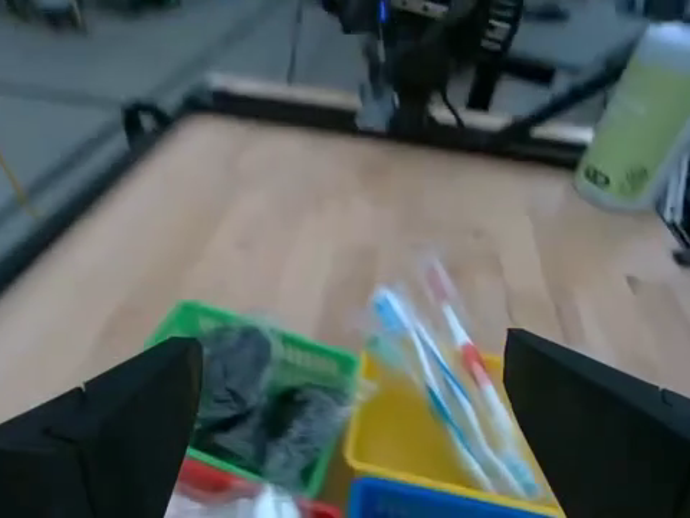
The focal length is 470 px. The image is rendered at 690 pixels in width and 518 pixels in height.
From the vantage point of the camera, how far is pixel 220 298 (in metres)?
0.45

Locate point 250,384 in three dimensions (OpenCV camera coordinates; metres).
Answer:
(-0.060, 0.080, 0.291)

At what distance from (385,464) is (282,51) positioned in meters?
3.84

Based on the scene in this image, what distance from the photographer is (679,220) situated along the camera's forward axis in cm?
65.7

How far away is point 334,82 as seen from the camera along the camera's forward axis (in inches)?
122.15

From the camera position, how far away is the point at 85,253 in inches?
18.59

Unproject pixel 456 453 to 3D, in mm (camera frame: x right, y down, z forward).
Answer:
(79, 141, 340)

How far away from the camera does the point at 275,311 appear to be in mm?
444

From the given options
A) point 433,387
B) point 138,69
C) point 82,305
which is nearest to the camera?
point 433,387

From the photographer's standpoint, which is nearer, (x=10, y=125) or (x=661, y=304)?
(x=661, y=304)

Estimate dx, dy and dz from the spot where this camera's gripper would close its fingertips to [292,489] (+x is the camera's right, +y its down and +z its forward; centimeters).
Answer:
(-3.1, 10.8, 14.5)

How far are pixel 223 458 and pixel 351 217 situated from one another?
0.36 metres

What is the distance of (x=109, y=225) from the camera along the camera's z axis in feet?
1.69

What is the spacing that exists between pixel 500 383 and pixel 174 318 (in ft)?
0.83

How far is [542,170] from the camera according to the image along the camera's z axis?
28.68 inches

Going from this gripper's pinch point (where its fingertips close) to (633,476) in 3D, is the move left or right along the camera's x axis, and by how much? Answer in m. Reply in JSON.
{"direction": "right", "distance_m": 0.041}

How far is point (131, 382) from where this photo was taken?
0.240 feet

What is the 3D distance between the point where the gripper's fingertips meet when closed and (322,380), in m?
0.25

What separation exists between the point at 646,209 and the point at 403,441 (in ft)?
1.70

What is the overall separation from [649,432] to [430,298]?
0.42 m

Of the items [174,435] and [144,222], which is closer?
[174,435]

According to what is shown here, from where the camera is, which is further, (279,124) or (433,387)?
(279,124)

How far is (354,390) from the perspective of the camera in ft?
1.00

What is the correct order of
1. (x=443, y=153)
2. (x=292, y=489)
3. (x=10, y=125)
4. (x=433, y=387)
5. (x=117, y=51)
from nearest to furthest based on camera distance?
1. (x=292, y=489)
2. (x=433, y=387)
3. (x=443, y=153)
4. (x=10, y=125)
5. (x=117, y=51)

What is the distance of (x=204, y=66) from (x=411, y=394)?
3.44 m

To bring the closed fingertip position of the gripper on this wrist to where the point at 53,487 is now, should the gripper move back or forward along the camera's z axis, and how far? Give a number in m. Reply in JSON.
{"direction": "back", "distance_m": 0.058}

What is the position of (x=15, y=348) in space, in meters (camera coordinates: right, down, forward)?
(-0.282, 0.077, 0.372)
